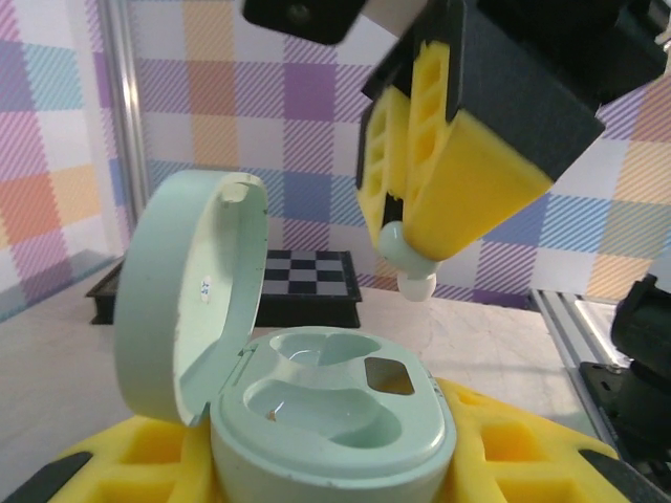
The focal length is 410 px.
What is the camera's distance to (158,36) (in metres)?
0.696

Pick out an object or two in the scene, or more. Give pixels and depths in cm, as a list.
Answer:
- open pale green charging case (333, 410): 6.9 cm
- earbud (404, 253): 12.4 cm

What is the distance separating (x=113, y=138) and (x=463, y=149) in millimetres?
789

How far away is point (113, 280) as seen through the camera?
1.853ft

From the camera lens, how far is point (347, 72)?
0.649 m

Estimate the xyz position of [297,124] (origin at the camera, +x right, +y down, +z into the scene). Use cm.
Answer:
(-5.5, -21.8, 69.5)

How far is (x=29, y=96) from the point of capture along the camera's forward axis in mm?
577

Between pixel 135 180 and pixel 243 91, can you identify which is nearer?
pixel 243 91

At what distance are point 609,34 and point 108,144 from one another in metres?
0.790

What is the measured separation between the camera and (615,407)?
398 millimetres

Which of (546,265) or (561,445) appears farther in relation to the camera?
(546,265)

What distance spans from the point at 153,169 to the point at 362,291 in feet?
1.535

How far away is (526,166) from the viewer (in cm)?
10.9

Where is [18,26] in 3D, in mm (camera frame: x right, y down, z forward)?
(-420, -305, 551)

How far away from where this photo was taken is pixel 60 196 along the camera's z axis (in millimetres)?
646

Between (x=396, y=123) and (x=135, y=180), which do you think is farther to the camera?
(x=135, y=180)

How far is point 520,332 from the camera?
561 mm

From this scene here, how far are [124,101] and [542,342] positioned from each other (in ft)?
2.532
